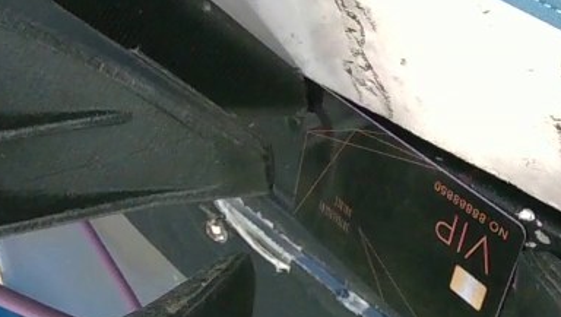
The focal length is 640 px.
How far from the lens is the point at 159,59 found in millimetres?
198

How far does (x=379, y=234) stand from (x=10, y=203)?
0.095 m

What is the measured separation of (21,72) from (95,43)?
18mm

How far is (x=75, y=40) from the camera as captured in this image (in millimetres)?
148

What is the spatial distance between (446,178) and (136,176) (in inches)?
2.98

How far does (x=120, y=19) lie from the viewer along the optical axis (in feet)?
0.638

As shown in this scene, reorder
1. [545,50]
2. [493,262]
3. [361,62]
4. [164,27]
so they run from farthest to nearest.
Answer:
1. [164,27]
2. [361,62]
3. [493,262]
4. [545,50]

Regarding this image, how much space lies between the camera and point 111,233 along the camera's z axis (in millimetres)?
393

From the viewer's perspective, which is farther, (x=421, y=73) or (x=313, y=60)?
(x=313, y=60)

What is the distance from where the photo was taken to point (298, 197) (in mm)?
218

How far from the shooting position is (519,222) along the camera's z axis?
140 mm

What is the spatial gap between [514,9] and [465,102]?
2.6cm

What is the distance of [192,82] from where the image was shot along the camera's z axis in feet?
0.655

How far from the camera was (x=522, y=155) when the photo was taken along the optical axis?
0.134 m

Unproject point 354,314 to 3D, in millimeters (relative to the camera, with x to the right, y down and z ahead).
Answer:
(24, 51, 203)

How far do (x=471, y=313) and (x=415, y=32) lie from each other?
0.244 feet

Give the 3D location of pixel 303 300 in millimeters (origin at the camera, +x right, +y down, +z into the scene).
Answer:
(9, 51, 228)

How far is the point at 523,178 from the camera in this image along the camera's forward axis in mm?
135

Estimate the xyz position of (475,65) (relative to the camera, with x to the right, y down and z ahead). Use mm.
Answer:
(44, -21, 139)

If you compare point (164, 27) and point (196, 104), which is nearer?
point (196, 104)

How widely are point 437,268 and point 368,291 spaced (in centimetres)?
3.6

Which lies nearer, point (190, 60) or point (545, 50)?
point (545, 50)

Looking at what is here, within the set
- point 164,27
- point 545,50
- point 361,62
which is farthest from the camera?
point 164,27
